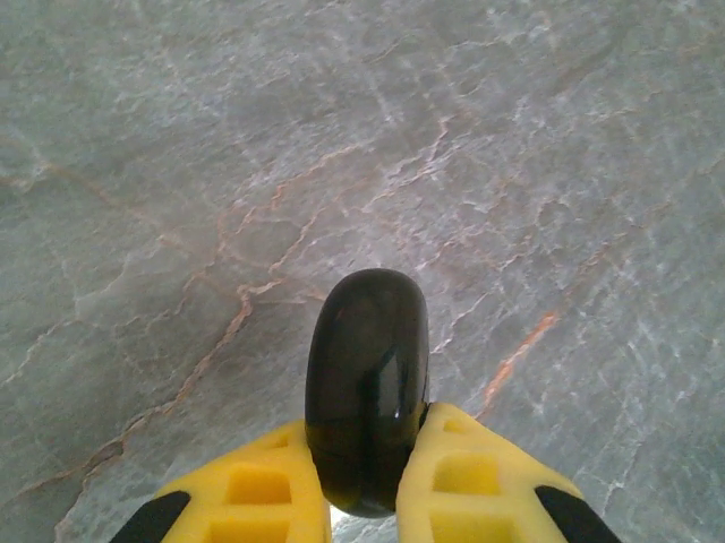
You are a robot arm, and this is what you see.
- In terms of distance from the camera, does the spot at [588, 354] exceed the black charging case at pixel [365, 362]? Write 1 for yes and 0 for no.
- 1
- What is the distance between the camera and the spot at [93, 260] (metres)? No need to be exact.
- About 0.13 m.
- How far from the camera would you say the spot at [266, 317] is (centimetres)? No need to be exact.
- About 14 cm.
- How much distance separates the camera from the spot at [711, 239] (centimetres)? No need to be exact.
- About 25 cm.
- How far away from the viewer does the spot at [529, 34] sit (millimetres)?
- About 209 mm.
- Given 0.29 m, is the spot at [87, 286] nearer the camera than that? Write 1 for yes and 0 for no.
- 1
